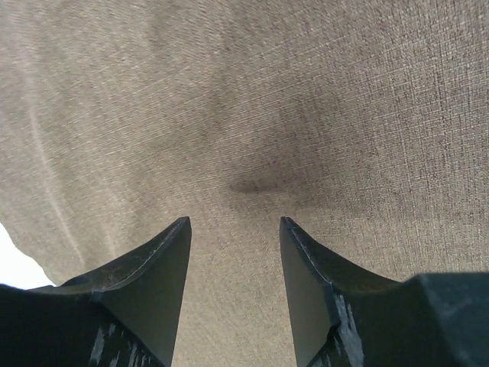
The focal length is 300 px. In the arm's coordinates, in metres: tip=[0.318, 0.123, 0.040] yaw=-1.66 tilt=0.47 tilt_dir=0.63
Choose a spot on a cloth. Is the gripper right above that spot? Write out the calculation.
Cloth: pixel (335, 115)
Spot straight below the gripper: (249, 199)
Offset right in the picture ~ 0.040 m
Offset up in the picture ~ 0.052 m
Picture right, in the arm's axes = (cos(yaw), sin(yaw)) = (cos(-1.66), sin(-1.66)) = (-0.089, -0.996)
Picture up, in the arm's axes = (-sin(yaw), cos(yaw)) = (0.996, -0.089)
Move = offset right * picture right + offset up * picture up = 0.040 * (-0.089, -0.996) + 0.052 * (0.996, -0.089) = (0.048, -0.044) m
Target = tip + move = (0.318, 0.123) + (0.048, -0.044) = (0.366, 0.079) m
Length of the move = sqrt(0.048**2 + (-0.044)**2) = 0.065 m
Lined up (within 0.02 m)? 0.065 >= 0.02, so no
